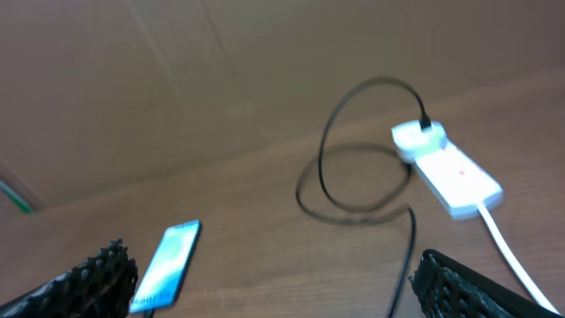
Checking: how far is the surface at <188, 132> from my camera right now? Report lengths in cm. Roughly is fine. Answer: roughly 69 cm
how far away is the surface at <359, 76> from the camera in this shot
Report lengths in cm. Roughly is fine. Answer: roughly 58 cm
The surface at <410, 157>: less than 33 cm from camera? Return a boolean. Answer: false
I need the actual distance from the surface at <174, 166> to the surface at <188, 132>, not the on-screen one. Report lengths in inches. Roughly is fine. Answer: roughly 5 in
